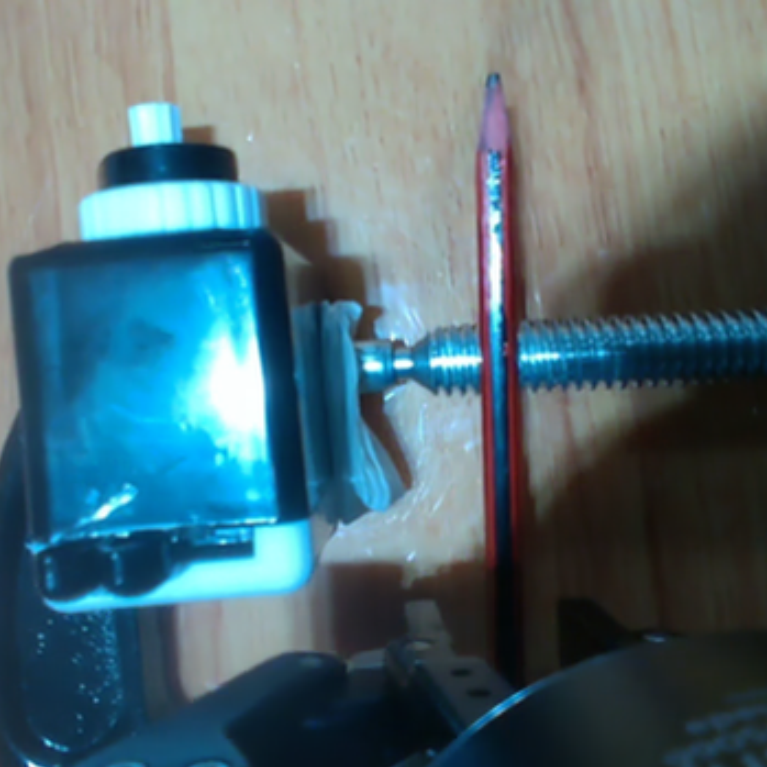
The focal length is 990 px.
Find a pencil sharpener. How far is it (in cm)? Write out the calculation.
Location: (172, 464)
Endpoints: (19, 364), (299, 345)
Apparent span = √((299 - 19)² + (364 - 345)²) = 281 px
True span ≈ 4.4 cm
Distance from the camera = focal length × true span / apparent span = 990 × 4.4 / 281 = 15.5 cm
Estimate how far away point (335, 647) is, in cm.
23.6
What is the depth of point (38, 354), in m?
0.154
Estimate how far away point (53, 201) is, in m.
0.238
